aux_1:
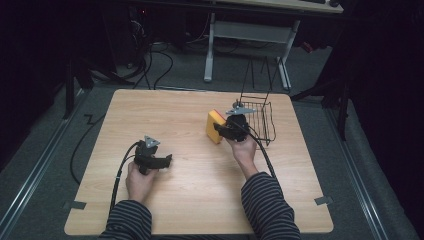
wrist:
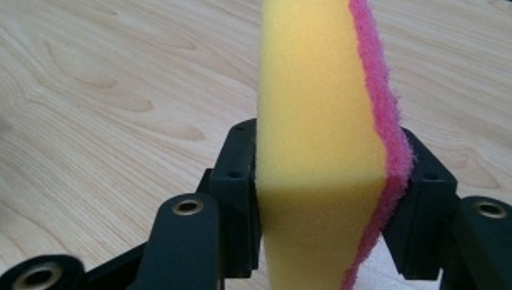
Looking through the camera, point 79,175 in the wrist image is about 9.2in away.
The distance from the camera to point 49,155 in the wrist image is 9.7in.
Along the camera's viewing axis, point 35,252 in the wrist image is 8.1in out.
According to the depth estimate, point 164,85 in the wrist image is 10.7in from the camera.
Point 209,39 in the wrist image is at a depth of 11.7in.
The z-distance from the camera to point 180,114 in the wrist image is 9.9in.
